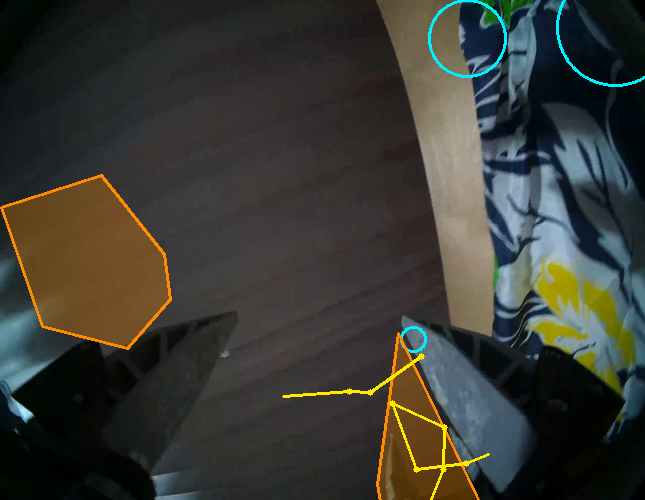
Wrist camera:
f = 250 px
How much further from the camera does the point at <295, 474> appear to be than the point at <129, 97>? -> 55.3 centimetres
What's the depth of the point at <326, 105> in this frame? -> 73.4 centimetres
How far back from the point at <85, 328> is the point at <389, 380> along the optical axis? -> 36.8 centimetres
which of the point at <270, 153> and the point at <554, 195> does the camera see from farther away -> the point at <270, 153>
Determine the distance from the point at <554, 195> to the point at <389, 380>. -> 115.7 centimetres
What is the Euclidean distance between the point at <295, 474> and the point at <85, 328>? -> 123.6 centimetres
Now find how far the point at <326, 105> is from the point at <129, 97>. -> 58.3 centimetres
